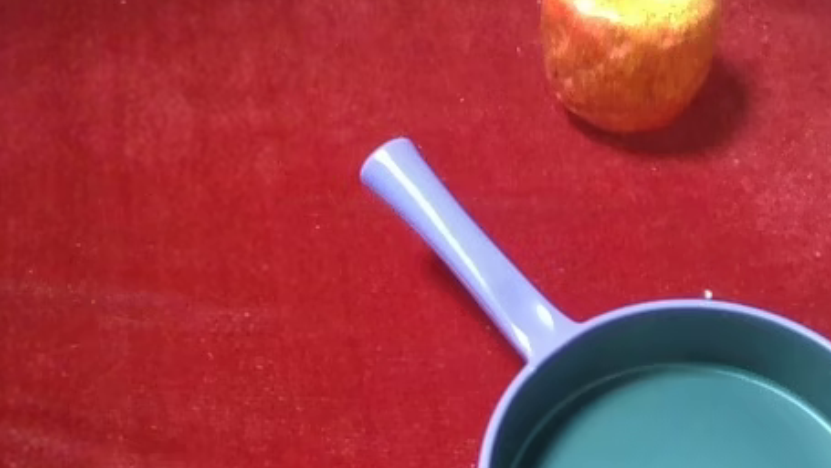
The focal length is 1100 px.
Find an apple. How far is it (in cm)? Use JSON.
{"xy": [631, 10], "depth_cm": 42.9}
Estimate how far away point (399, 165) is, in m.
0.400
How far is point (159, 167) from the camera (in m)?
0.480
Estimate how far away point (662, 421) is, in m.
0.405
